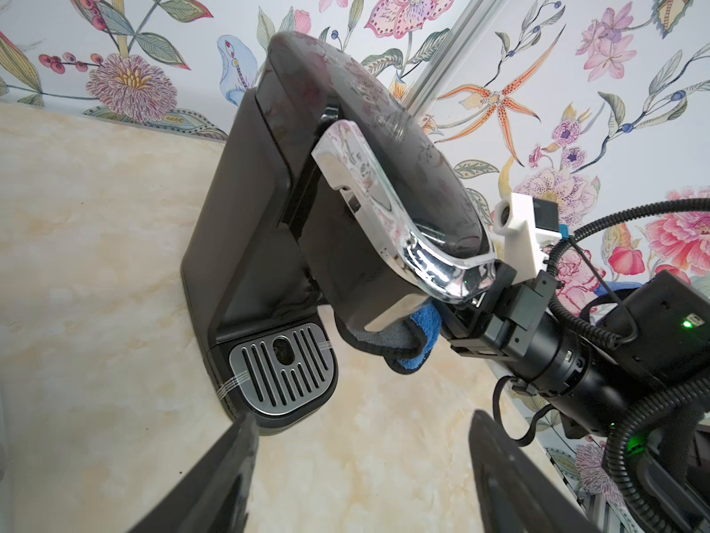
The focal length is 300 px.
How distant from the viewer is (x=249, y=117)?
0.181m

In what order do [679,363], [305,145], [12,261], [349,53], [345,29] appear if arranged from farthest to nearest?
1. [349,53]
2. [345,29]
3. [12,261]
4. [679,363]
5. [305,145]

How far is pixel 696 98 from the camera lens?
0.368 m

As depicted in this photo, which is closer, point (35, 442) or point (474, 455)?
point (474, 455)

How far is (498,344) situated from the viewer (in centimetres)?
20.1

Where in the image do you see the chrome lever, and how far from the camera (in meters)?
(404, 231), 0.119 meters

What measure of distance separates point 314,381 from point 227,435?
0.216 m

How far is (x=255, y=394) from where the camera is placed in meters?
0.255

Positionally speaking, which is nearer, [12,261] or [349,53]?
[12,261]

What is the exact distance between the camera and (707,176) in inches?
14.54

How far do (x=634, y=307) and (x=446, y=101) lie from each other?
1.744 feet

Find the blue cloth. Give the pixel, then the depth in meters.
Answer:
(408, 343), 0.221 meters

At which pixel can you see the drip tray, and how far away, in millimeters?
(282,369), 278 millimeters

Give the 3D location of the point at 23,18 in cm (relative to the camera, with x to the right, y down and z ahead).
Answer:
(-31.9, -22.4, 29.4)

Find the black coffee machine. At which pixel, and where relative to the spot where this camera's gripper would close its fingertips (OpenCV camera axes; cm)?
(266, 208), offset (-5.4, -8.0, 7.7)

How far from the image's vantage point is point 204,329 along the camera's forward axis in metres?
0.265

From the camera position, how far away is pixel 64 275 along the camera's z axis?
0.838 feet

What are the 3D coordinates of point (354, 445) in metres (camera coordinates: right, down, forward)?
(0.000, 0.169, 0.306)

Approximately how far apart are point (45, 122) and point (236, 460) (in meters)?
0.425

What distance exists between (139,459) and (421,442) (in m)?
0.275

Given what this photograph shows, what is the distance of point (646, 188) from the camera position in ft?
1.346
